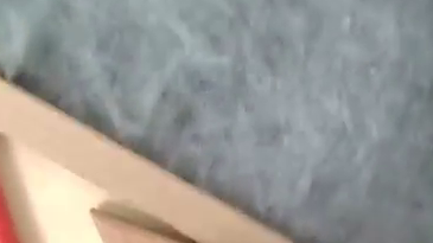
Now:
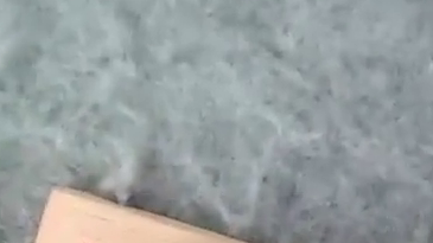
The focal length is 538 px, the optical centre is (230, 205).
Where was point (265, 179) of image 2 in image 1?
[163, 94]
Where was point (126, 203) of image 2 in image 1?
[14, 81]
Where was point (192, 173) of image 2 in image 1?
[90, 69]
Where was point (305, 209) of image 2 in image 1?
[198, 133]
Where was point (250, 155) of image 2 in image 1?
[153, 66]
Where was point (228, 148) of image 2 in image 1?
[132, 52]
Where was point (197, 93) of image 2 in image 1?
out of view
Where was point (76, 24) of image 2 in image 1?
out of view
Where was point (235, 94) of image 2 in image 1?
out of view
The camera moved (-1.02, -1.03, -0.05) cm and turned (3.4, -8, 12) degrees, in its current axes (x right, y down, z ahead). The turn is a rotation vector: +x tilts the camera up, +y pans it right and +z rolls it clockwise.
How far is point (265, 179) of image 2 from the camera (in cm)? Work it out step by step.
Match in image 1: (163, 94)
Lens distortion: small
Without the rotation = (163, 94) rotated by (-3.4, 8, -12) degrees = (220, 136)
Parallax in x = 220 − 265 = -45 px
Pixels from centre = 220 − 230 = -10 px
Depth = (focal length × move right − pixels from centre × move ahead) / parallax = (538 × (-1.02) − (-10) × (-0.05)) / (-45) = (-548.76 − 0.5) / (-45) = -549.26 / (-45) = 12.2 cm
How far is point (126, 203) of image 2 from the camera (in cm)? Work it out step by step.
Match in image 1: (14, 81)
Lens distortion: small
Without the rotation = (14, 81) rotated by (-3.4, 8, -12) degrees = (82, 156)
Parallax in y = 156 − 203 = -47 px
Pixels from centre = 156 − 205 = -49 px
Depth = (focal length × move down − pixels from centre × move ahead) / parallax = (538 × (-1.03) − (-49) × (-0.05)) / (-47) = (-554.14 − 2.45) / (-47) = -556.59 / (-47) = 11.8 cm
